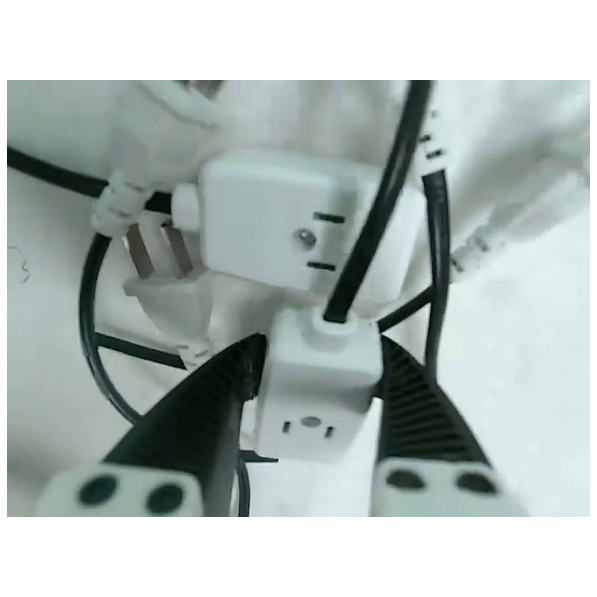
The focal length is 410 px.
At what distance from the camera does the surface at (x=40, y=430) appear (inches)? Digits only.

6.5

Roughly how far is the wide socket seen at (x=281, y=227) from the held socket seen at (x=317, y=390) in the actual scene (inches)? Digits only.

1.7

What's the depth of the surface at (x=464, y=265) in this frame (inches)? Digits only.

4.4

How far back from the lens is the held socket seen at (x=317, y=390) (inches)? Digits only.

4.2

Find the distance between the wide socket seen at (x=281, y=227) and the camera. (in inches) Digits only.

3.5

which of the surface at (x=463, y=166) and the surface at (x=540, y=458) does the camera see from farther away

surface at (x=540, y=458)

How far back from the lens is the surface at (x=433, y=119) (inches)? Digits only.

3.5

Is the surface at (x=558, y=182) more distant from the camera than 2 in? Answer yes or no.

yes

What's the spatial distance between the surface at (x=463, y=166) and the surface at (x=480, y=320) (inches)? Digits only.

1.9

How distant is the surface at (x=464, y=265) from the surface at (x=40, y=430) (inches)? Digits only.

6.7

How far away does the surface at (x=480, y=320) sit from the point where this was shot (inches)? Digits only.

5.0

